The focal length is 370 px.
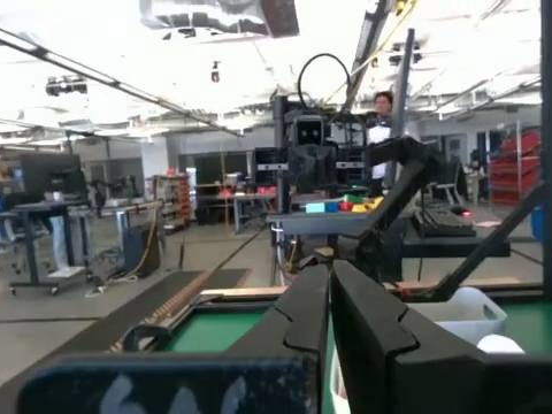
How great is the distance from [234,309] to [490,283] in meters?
0.57

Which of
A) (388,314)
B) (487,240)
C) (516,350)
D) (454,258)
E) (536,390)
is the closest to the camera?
(536,390)

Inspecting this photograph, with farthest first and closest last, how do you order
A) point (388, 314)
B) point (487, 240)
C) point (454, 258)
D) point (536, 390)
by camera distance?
point (454, 258), point (487, 240), point (388, 314), point (536, 390)

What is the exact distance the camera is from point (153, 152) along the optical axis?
5.75m

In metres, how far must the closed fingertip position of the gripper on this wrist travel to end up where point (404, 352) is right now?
0.05

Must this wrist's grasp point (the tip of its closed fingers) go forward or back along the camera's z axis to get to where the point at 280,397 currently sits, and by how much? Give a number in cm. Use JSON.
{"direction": "back", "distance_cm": 7.3}

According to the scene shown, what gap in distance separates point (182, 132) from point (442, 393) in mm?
5995

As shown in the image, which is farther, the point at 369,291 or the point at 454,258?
the point at 454,258

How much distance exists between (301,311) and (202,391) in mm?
38

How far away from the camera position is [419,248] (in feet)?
3.54

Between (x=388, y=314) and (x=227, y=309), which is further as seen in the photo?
(x=227, y=309)

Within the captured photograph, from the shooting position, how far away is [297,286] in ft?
0.28

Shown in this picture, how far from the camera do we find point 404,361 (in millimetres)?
54

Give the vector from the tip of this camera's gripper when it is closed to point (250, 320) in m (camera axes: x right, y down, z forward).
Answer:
(-0.068, 0.212, 0.658)

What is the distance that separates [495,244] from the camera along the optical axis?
0.70m

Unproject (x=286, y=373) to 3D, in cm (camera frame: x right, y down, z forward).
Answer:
(0.1, 1.6, 3.5)

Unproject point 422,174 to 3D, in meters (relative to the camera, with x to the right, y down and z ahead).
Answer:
(0.305, -0.068, 0.760)

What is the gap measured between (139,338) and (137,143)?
5.49 metres

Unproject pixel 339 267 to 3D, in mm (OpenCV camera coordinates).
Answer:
(17, 16, 100)

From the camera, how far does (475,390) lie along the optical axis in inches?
1.40

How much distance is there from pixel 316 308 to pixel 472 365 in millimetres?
39

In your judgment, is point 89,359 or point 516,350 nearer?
point 89,359

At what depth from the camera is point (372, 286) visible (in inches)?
3.33

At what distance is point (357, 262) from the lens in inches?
29.54

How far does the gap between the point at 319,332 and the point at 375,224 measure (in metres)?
0.73

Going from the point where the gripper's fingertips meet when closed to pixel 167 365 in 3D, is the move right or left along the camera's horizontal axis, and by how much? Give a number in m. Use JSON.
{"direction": "left", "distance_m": 0.026}

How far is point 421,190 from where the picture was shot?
771 mm
